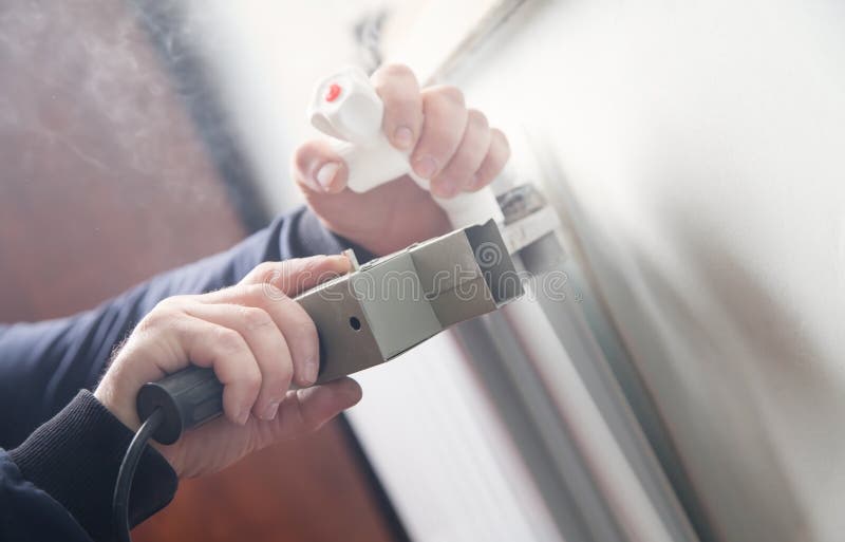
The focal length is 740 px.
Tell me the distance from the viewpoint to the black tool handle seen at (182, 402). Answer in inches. 18.8 in
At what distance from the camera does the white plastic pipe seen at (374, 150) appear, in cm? 62.4 cm
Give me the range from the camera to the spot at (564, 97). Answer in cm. 65.6 cm
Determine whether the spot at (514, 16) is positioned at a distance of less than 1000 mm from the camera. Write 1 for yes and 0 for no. 1
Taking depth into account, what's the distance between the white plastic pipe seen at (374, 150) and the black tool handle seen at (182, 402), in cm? 26.2 cm
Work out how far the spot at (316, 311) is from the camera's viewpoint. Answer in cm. 49.9 cm
